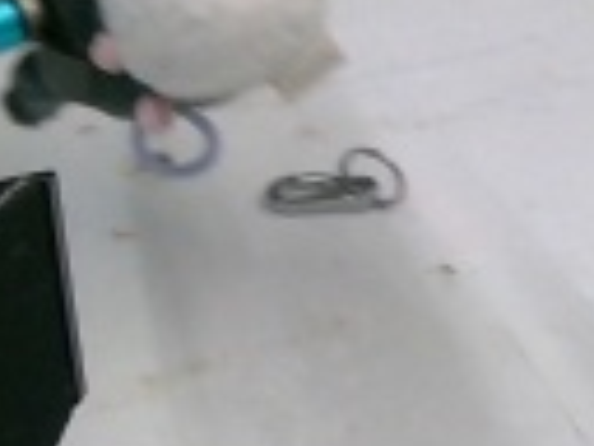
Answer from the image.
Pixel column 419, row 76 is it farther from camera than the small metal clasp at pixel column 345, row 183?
Yep.
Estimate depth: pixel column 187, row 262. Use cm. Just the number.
41.3
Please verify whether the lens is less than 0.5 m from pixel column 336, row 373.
Yep.
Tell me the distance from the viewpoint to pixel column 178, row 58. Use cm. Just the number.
21.0
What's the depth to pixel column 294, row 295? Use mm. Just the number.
390
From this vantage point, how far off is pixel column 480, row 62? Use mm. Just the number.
540
